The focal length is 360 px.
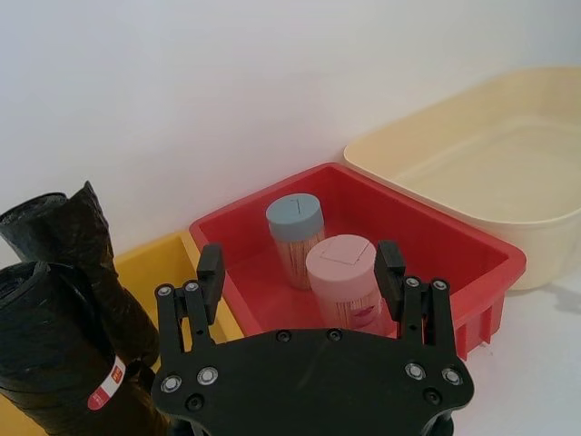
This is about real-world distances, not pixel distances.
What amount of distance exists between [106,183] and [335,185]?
0.754ft

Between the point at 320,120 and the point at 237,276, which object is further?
the point at 320,120

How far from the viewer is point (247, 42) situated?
1.103 ft

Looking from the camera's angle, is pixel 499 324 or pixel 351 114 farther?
pixel 351 114

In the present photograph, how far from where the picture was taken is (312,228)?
28.5 cm

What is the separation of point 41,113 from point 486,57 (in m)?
0.531

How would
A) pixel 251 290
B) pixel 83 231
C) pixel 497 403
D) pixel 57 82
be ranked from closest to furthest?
pixel 497 403 → pixel 83 231 → pixel 57 82 → pixel 251 290

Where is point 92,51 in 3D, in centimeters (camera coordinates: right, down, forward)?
(-16.1, -13.0, 28.5)

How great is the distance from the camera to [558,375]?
208 millimetres

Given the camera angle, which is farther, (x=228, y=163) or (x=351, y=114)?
(x=351, y=114)

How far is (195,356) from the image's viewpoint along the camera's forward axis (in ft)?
0.366

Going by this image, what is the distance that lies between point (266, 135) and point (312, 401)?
31.5cm

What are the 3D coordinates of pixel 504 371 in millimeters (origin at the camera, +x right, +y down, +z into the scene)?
(131, 98, 218)

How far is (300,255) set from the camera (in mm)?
296

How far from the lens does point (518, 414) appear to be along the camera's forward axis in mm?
194

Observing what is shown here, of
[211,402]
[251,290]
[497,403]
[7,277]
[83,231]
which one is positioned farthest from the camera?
[251,290]

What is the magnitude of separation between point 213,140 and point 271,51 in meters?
0.104

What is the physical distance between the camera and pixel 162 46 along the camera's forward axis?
1.002ft

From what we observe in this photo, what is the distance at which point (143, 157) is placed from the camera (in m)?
0.331

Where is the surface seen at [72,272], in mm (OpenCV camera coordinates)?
(-103, 28, 165)

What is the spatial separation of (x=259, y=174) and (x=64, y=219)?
0.678ft

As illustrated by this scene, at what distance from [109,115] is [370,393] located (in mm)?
306

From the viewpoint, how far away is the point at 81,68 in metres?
0.285
